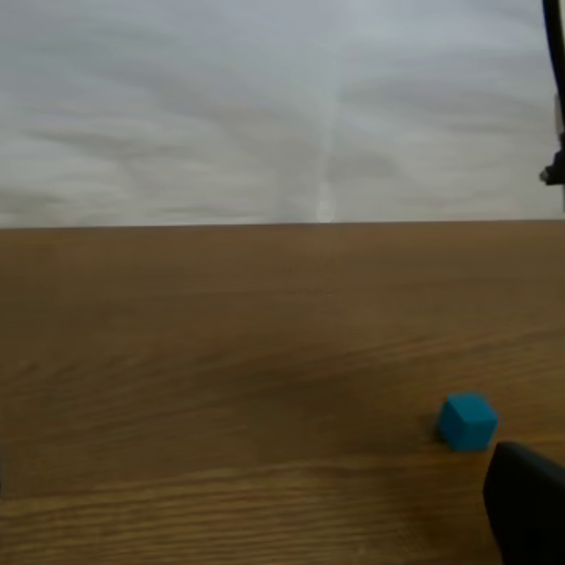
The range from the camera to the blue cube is 0.331 m.
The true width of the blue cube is 0.037 m.
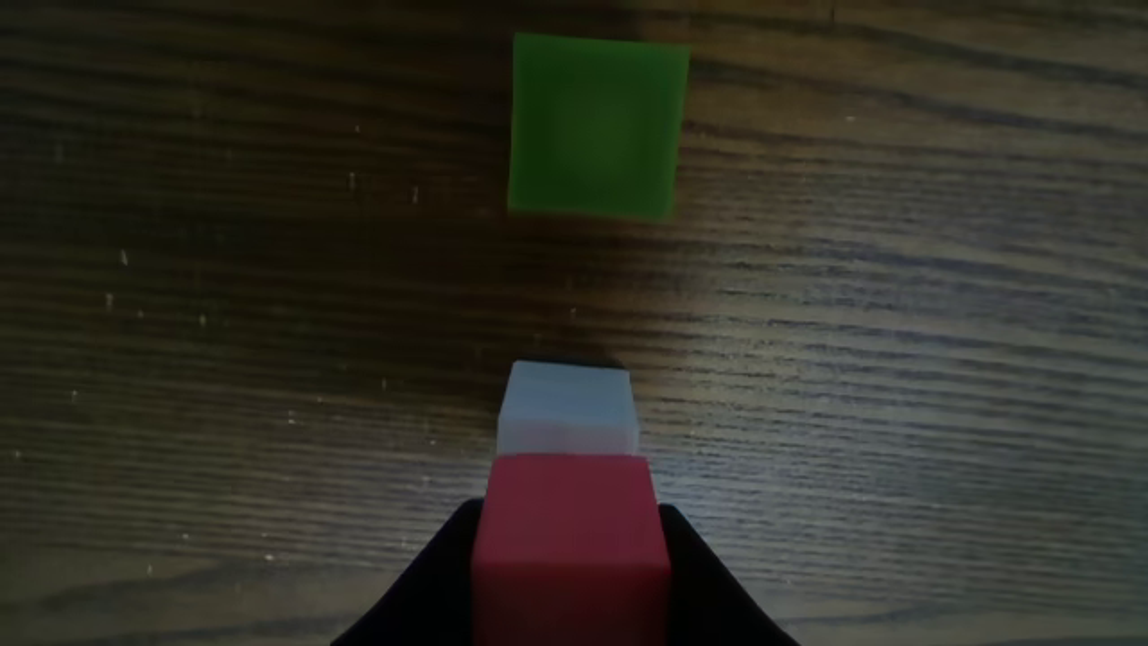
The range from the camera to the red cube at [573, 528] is 0.081 m.
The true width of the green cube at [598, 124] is 0.026 m.
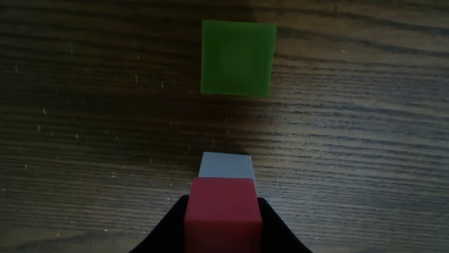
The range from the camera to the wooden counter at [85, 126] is 0.120 m.
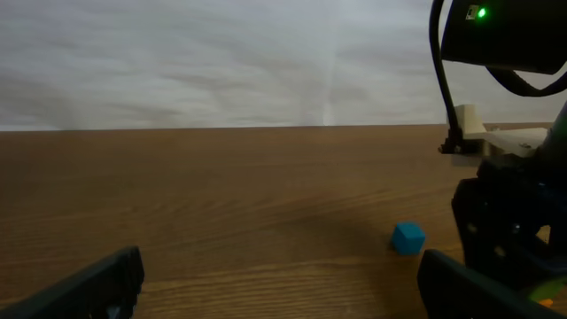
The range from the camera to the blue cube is 0.332 m.
